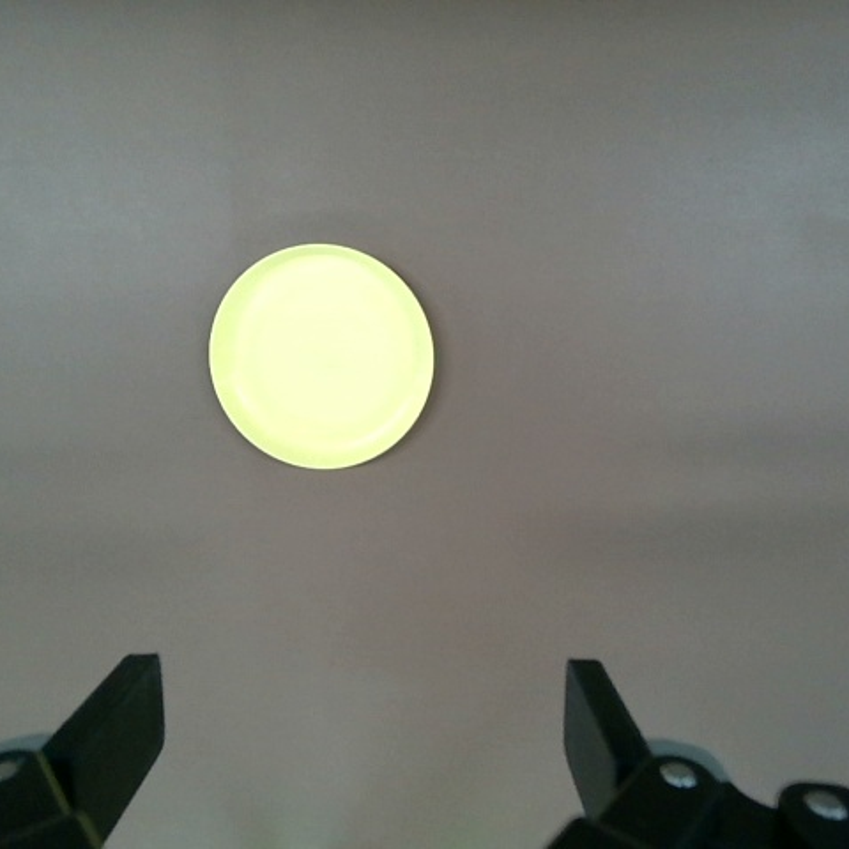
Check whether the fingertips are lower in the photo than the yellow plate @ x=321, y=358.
Yes.

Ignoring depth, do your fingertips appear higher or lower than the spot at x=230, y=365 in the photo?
The fingertips are lower in the photo.

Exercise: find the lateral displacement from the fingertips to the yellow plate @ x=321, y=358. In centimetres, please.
The left/right displacement of the yellow plate relative to the tool tip is 6.6 cm left.

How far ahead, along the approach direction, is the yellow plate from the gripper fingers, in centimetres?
In the gripper's forward direction, the gap from the tips to the yellow plate measures 42.4 cm.

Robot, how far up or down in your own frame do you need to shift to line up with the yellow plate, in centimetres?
Relative to where the jaws point in the wrist view, the yellow plate is 6.9 cm up.

